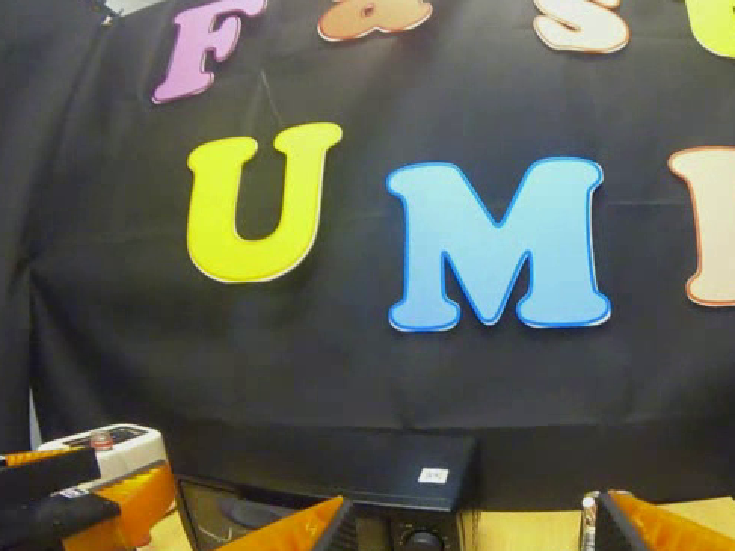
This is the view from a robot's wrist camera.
What's the z-distance of the point at column 299, row 8 from the camera (cm)?
88.0cm.
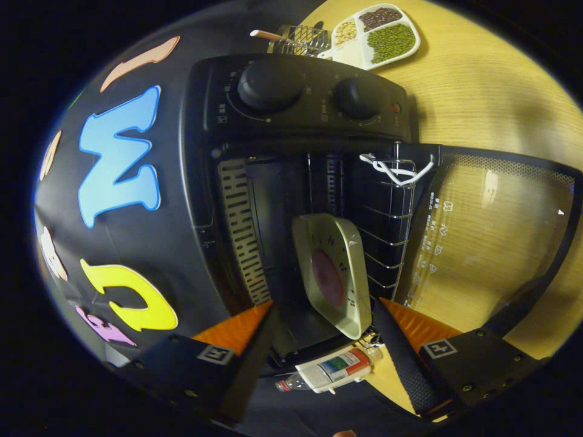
What's the z-distance of the point at column 206, row 202 from the camera (cm)?
10.2cm.
